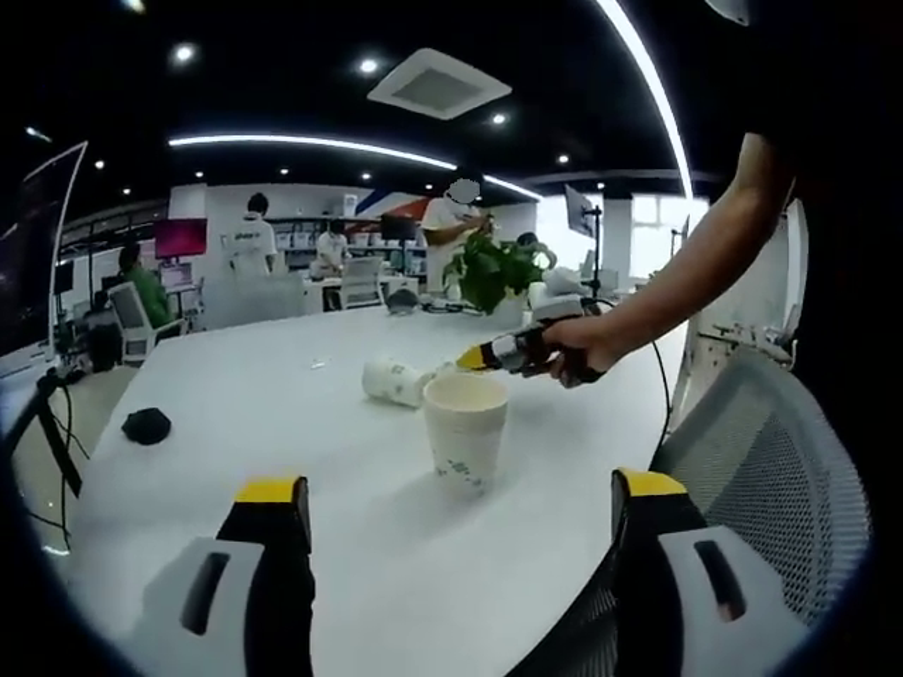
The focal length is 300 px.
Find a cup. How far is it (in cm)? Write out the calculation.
Location: (466, 459)
Edge pixels: (428, 434), (501, 434)
Span in the image = 501 - 428 = 73 px
True span: about 6.1 cm
Depth = focal length * true span / span in the image = 300 * 6.1 / 73 = 25.1 cm
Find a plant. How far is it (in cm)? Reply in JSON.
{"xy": [490, 271], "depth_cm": 83.8}
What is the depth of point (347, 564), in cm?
16.7
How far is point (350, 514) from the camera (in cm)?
22.2
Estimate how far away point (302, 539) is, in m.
0.064
